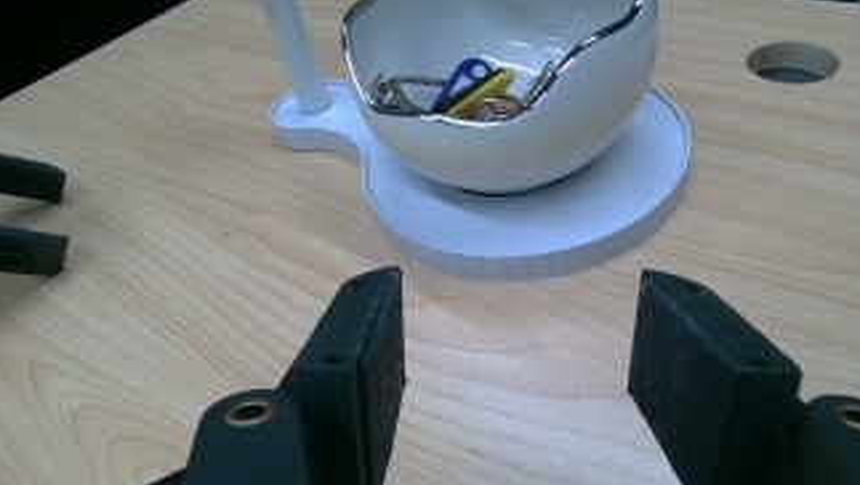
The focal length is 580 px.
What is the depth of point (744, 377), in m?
0.07
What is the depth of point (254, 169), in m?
0.35
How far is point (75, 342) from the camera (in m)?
0.28
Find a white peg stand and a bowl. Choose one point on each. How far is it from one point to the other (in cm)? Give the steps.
White peg stand: pixel (541, 233), depth ≈ 25.5 cm
Bowl: pixel (557, 30), depth ≈ 29.7 cm
Difference in the image plane ≈ 11.0 cm
Depth difference = 29.7 − 25.5 = 4.2 cm
Distance = √(difference in the image plane² + depth difference²) = √(11.0² + 4.2²) = 11.8 cm
